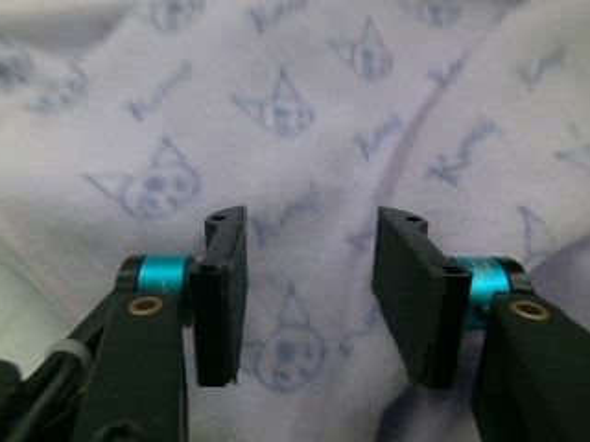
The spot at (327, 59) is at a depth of 16.5cm.
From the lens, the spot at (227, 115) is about 14.4cm away.
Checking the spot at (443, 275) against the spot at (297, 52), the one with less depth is the spot at (443, 275).
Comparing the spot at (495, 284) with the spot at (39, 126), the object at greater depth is the spot at (39, 126).
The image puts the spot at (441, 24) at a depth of 18.3cm.
